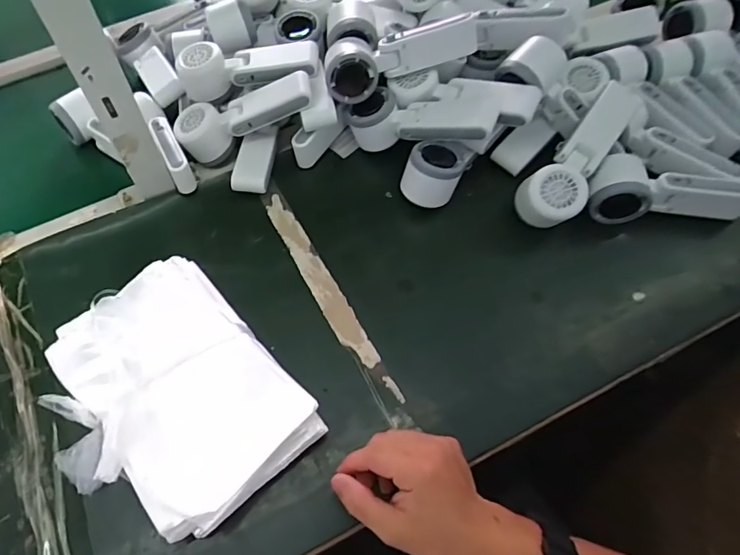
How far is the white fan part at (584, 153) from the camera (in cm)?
51.1
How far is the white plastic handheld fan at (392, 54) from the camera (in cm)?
54.3
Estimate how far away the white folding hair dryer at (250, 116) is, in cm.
57.2
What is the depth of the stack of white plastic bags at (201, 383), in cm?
43.5
